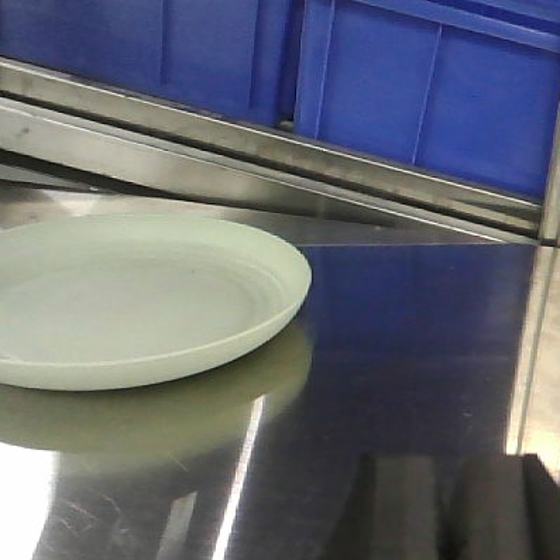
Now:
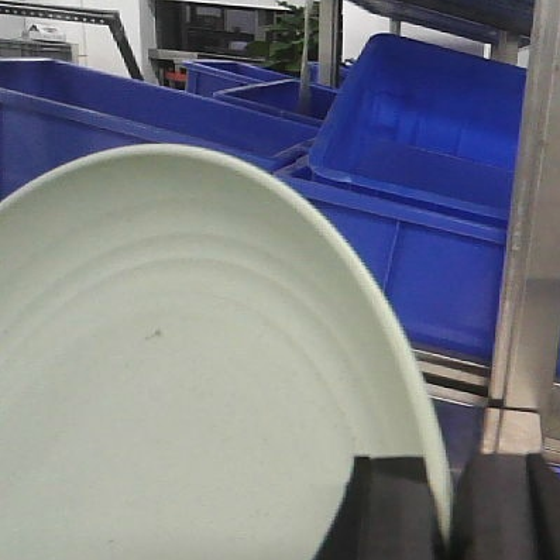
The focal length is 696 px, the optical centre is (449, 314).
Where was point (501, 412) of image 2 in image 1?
[555, 251]
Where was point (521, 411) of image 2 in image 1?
out of view
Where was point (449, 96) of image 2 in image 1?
out of view
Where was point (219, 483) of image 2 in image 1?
out of view
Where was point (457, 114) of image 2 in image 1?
out of view
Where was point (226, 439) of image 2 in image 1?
out of view
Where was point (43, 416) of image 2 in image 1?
out of view
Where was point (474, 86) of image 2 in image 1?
out of view
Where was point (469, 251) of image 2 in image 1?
[521, 66]
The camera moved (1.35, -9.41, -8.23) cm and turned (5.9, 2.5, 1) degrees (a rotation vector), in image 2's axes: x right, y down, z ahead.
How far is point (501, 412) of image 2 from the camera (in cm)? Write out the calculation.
In image 1: (555, 251)
Lens distortion: small
With the camera's turn undone = (555, 251) rotated by (-5.9, -2.5, -1) degrees = (523, 321)
Parallax in y = 321 - 412 = -91 px
Pixels from centre = 321 - 314 = 7 px
Depth = (focal length · move down - pixels from centre · move ahead) / parallax = (696 · (-9.41) - 7 · (-8.23)) / (-91) = (-6549.36 - (-57.61)) / (-91) = -6491.75 / (-91) = 71.3 cm
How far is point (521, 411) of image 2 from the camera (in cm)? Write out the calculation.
In image 1: out of view, so can't triangulate
Depth ≈ 72.2 cm
